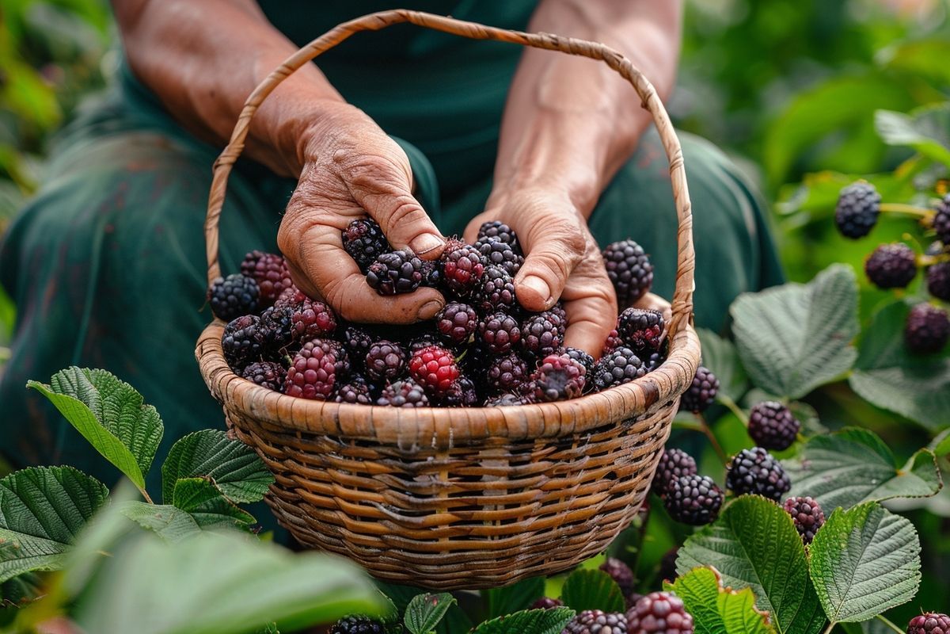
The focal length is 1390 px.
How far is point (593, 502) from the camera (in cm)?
55.3
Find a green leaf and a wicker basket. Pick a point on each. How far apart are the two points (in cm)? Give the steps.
Green leaf: pixel (858, 471), depth ≈ 65.0 cm
Wicker basket: pixel (461, 456), depth ≈ 51.7 cm
Difference in the image plane ≈ 18.5 cm
Depth difference = 65.0 - 51.7 = 13.3 cm
Straight-line distance = √(difference in the image plane² + depth difference²) = √(18.5² + 13.3²) = 22.8 cm
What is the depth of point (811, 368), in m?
0.709
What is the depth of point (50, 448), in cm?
70.1
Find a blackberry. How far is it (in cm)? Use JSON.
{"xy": [757, 475], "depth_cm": 60.9}
